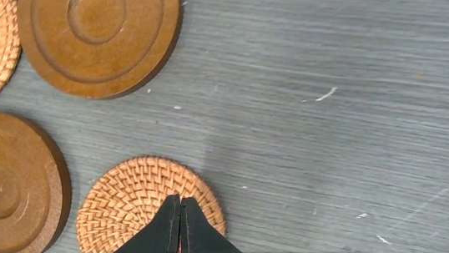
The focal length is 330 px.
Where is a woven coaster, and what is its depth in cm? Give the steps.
Pixel: (123, 201)
Edge pixels: (78, 214), (211, 191)
Apparent size = sqrt((211 - 78)**2 + (214 - 191)**2) = 135 px
True size ~ 9.0 cm
Distance from the camera = focal length * true size / apparent size = 330 * 9.0 / 135 = 22.0 cm
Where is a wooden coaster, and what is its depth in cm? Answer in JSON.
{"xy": [99, 19], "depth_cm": 20.7}
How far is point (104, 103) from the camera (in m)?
0.216
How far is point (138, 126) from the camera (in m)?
0.212
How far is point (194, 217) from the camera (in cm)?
11.1
